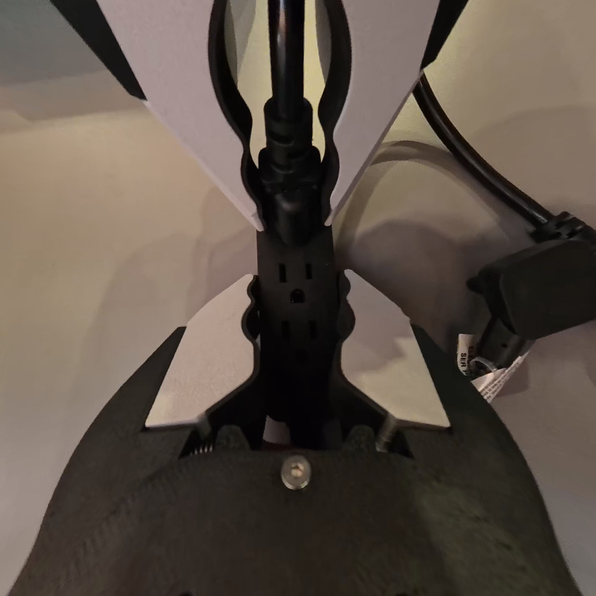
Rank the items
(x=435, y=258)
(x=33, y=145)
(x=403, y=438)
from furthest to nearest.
(x=33, y=145), (x=435, y=258), (x=403, y=438)

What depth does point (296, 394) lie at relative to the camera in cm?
11.4

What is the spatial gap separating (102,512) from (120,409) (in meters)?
0.022

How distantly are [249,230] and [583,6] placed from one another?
26.3cm

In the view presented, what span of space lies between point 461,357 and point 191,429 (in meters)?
0.126

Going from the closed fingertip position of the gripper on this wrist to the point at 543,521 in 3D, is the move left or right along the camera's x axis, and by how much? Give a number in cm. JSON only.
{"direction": "right", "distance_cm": 4.5}

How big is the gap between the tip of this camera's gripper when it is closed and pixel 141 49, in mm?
104

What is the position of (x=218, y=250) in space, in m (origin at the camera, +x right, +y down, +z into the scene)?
(-0.048, -0.029, 0.151)

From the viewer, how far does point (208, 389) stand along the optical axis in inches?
2.70

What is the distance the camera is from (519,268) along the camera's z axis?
0.100 metres

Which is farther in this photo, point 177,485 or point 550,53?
point 550,53

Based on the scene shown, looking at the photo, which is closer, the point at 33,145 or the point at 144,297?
the point at 144,297

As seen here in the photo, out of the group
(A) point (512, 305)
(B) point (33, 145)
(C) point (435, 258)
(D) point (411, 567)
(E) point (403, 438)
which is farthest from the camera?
(B) point (33, 145)

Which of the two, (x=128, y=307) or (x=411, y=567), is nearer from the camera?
(x=411, y=567)

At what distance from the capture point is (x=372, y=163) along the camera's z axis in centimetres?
15.4

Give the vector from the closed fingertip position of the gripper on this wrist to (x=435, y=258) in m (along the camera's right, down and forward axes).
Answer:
(0.079, -0.012, 0.001)

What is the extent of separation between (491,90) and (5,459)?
359 millimetres

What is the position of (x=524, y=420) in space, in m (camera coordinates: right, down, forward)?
(0.115, 0.063, 0.127)

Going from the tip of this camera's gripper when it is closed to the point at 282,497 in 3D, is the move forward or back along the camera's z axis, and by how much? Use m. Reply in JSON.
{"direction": "back", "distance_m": 0.097}

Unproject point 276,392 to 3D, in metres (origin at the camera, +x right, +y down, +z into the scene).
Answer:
(-0.010, 0.044, 0.115)

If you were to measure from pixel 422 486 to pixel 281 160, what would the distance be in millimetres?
94

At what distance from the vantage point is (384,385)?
0.229 ft

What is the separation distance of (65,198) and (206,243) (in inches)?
3.94

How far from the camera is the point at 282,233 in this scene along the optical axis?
11.3cm

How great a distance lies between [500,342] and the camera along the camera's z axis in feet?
0.359

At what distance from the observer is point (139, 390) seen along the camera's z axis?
0.224ft

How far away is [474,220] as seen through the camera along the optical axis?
146mm
